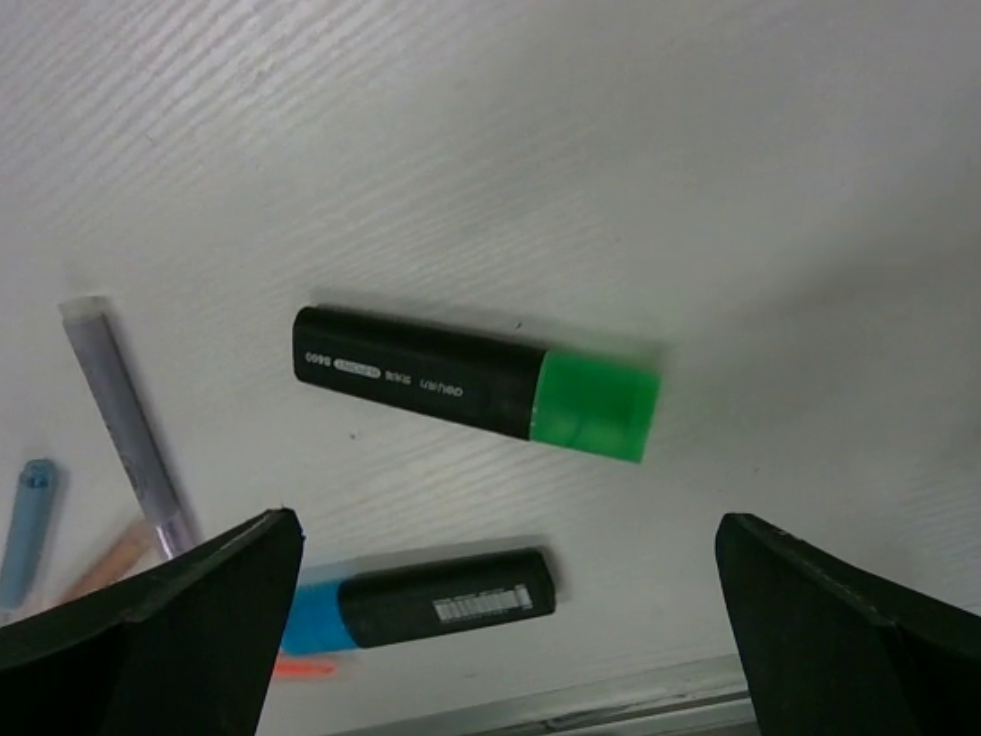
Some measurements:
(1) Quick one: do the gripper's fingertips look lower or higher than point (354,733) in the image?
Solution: Higher.
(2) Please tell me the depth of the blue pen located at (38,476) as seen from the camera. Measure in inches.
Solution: 10.1 inches.
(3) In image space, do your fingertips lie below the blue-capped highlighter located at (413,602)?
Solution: No.
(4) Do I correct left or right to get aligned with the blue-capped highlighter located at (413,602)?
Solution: Left.
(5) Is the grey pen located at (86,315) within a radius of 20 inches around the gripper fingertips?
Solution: Yes.
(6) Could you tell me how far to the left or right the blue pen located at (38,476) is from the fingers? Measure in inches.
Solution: 6.7 inches left.
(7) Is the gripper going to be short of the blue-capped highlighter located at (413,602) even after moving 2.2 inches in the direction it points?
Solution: No.
